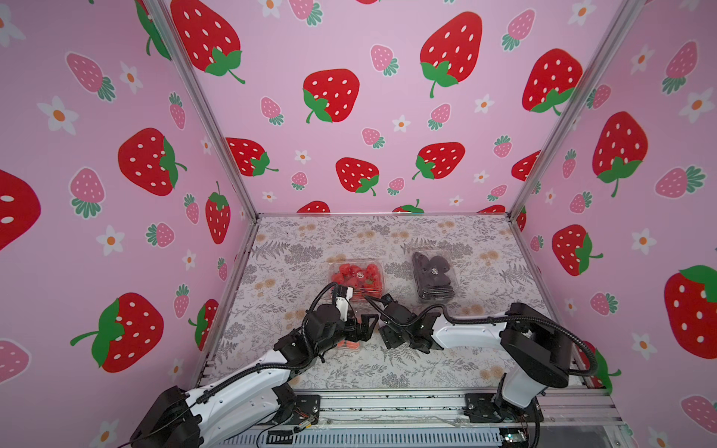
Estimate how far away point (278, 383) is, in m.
0.558
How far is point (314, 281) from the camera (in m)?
1.022
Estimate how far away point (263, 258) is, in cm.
109.2
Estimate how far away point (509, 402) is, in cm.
63.5
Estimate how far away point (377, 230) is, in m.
1.187
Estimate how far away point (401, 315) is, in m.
0.693
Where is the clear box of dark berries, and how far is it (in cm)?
(435, 280), 95.6 cm
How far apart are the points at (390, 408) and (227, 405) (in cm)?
46.8
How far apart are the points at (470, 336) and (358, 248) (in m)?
0.650
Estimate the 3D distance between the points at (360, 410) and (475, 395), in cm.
32.8
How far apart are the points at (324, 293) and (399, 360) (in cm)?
39.3
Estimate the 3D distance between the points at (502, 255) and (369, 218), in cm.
57.4
